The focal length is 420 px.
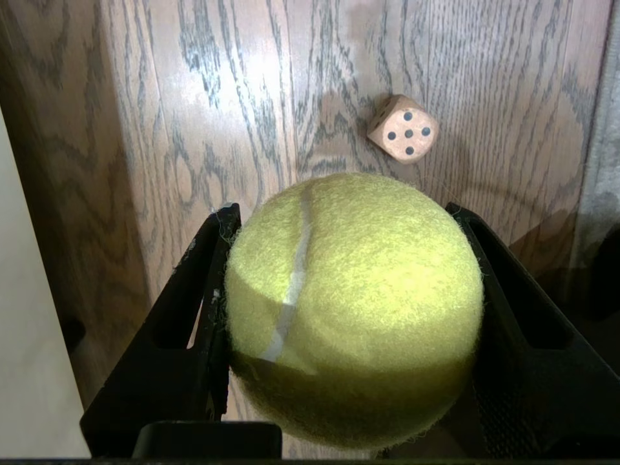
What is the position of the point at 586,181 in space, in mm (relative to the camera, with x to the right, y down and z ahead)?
(285, -52, 435)

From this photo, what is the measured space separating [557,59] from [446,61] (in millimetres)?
104

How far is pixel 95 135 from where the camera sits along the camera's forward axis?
419mm

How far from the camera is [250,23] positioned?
0.381 m

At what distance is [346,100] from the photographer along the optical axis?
1.339 ft

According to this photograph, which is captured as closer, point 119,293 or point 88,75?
point 88,75

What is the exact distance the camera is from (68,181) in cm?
43.7

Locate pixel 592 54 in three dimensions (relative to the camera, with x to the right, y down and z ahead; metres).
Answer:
(0.264, -0.166, 0.395)

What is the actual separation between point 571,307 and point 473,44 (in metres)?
0.311

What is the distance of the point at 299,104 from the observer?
40.9 cm

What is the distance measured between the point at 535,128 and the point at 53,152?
1.592 feet

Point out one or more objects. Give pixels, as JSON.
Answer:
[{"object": "tennis ball", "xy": [353, 310]}]

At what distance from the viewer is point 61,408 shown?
0.364 metres

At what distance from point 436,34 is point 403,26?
31mm

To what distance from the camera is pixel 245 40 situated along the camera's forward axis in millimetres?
386

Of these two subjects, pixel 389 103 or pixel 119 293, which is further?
pixel 119 293

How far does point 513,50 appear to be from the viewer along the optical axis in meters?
0.393

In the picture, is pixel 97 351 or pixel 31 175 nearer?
pixel 31 175
